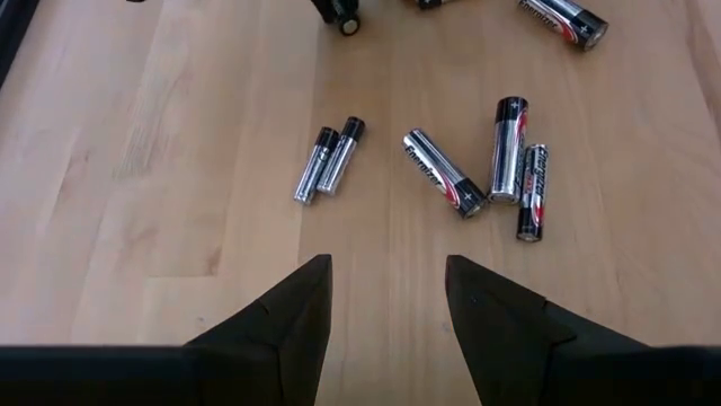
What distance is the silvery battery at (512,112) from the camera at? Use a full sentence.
In this image, the depth of the silvery battery at (512,112) is roughly 0.167 m.
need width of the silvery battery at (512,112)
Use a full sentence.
The silvery battery at (512,112) measures 0.013 m across.
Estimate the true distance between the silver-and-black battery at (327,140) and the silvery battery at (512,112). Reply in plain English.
Straight-line distance, the silver-and-black battery at (327,140) to the silvery battery at (512,112): 0.092 m.
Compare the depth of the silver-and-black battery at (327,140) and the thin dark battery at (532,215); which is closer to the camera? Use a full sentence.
In the comparison between the silver-and-black battery at (327,140) and the thin dark battery at (532,215), the closer to the camera is the thin dark battery.
